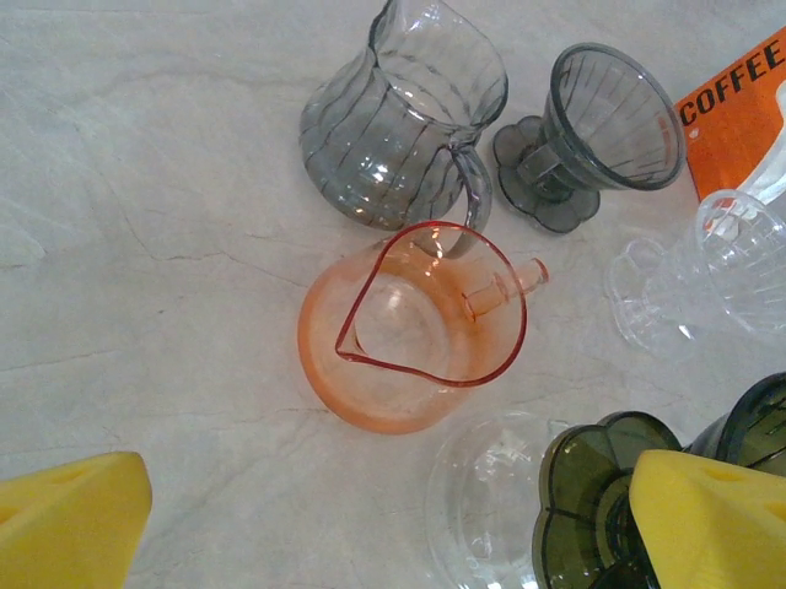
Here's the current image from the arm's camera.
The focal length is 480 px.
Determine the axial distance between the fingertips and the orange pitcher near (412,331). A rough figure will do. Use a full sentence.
The approach-axis offset between the TCP and the orange pitcher near (412,331) is 185 millimetres.
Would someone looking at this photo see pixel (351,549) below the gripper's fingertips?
Yes.
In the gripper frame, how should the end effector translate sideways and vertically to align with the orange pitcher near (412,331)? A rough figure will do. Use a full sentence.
To center the orange pitcher near (412,331) on the tool axis, the gripper moves 15 millimetres right and 75 millimetres down.
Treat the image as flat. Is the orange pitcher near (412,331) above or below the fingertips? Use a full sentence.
In the image, the orange pitcher near (412,331) is above the fingertips.
